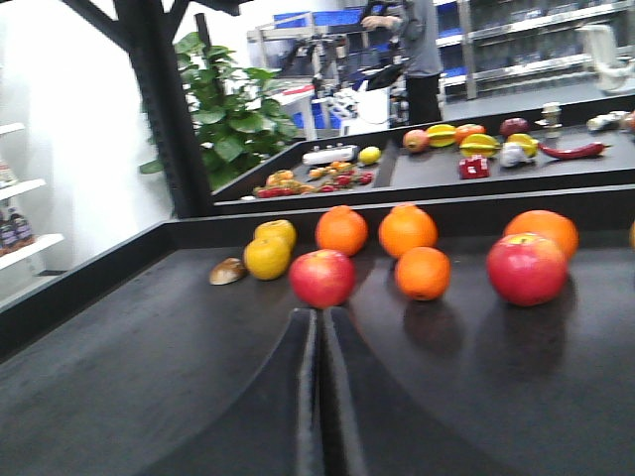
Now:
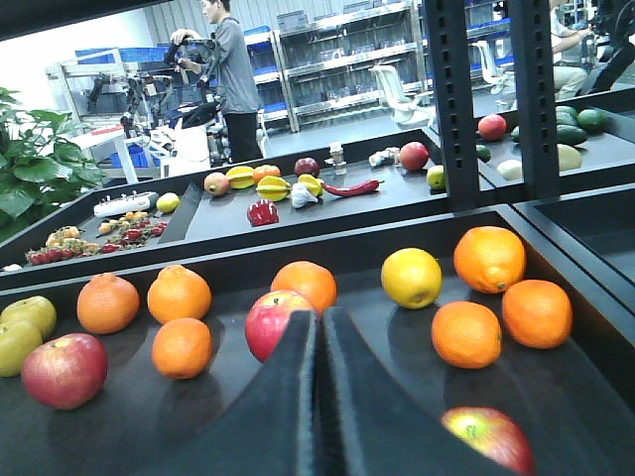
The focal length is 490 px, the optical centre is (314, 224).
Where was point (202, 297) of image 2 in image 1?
[431, 235]
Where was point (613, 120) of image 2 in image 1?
out of view
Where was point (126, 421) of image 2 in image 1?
[375, 325]
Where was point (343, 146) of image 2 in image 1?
[561, 107]
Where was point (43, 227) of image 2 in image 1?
[263, 169]
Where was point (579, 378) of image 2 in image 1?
out of view
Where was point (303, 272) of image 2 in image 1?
[543, 219]
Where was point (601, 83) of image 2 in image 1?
out of view
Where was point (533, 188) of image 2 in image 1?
out of view
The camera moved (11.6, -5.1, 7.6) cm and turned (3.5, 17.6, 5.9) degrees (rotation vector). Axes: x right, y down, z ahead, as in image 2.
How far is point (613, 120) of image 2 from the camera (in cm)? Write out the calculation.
Match in image 1: out of view, so can't triangulate
Estimated depth ≈ 130.2 cm
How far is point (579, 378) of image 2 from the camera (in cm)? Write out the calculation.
Match in image 1: out of view, so can't triangulate
Estimated depth ≈ 50.2 cm
